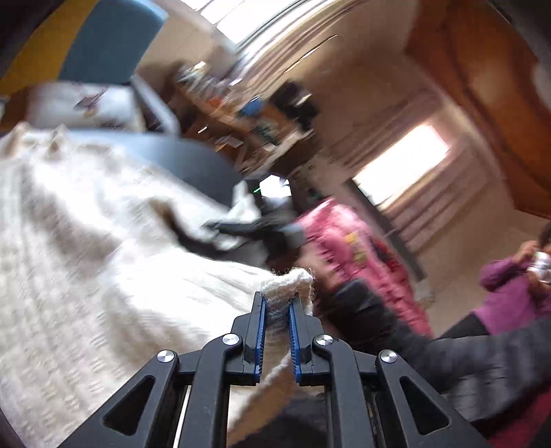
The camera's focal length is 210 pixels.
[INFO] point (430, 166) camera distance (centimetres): 218.3
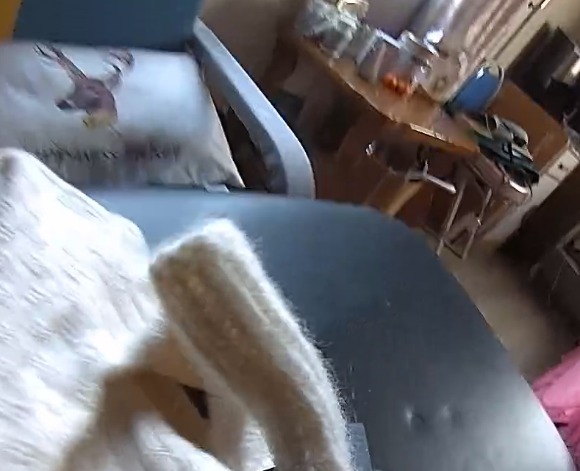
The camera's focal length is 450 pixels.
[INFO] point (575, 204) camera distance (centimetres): 236.6
